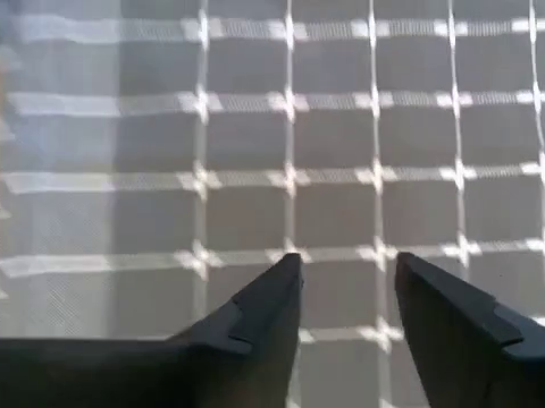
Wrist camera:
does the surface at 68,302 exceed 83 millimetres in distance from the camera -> Yes
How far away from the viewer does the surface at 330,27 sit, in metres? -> 0.154 metres
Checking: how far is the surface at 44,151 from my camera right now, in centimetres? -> 15.4 centimetres
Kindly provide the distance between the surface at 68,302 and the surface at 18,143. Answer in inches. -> 2.6 inches
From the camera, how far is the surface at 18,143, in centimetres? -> 15.5 centimetres
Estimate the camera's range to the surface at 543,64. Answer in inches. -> 5.9 inches
